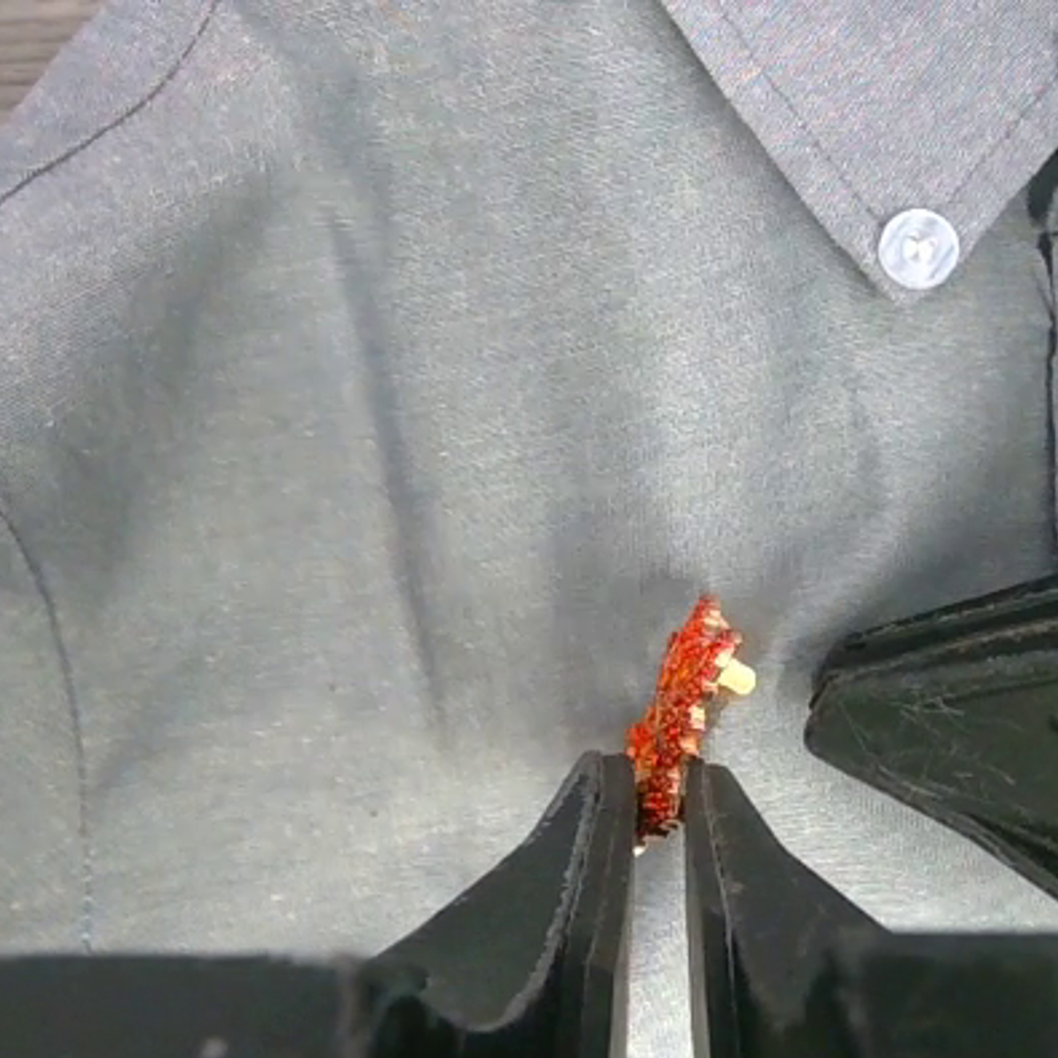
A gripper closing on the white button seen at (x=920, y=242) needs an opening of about 1.1cm.
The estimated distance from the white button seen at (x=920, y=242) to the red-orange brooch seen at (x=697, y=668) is 7.0cm.
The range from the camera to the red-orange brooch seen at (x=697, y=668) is 16.0cm.
